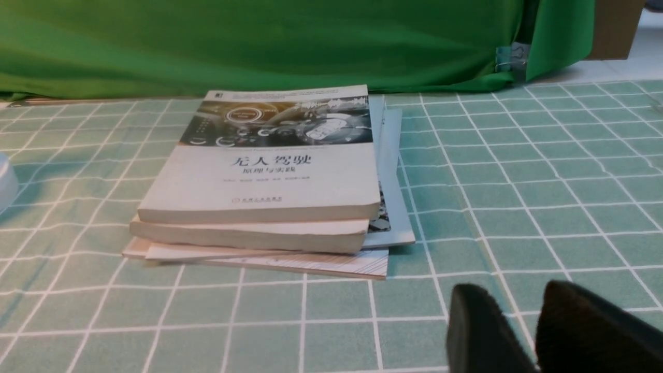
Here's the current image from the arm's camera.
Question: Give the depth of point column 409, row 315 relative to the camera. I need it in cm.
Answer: 30.6

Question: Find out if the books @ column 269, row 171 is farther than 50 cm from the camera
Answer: No.

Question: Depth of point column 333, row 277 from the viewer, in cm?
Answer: 34.1

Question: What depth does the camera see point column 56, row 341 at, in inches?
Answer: 12.4

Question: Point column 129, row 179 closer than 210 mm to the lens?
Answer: No.

